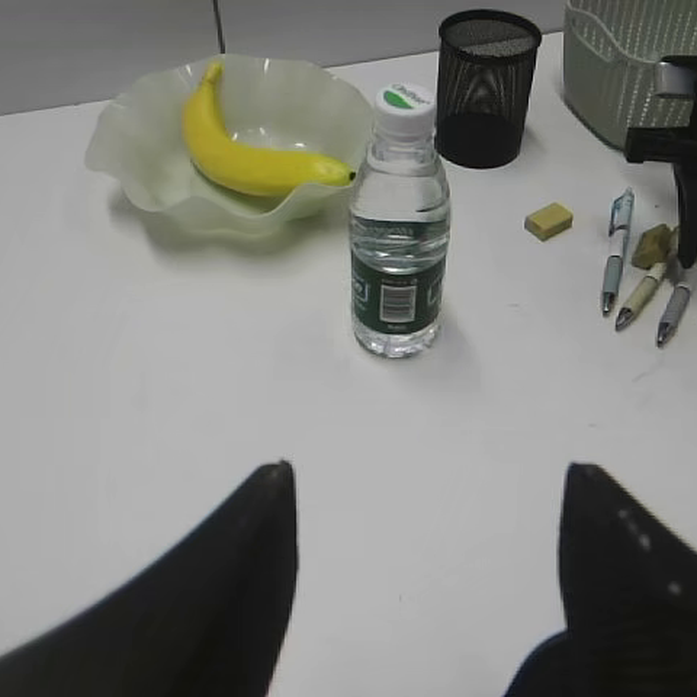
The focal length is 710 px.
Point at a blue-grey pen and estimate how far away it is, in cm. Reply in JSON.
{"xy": [622, 209], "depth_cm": 55.7}
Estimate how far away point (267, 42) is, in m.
0.670
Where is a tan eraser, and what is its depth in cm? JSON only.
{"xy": [553, 218], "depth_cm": 54.2}
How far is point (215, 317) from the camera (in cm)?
47.1
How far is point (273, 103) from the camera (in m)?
0.608
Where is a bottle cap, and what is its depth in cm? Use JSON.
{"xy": [405, 109], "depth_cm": 33.9}
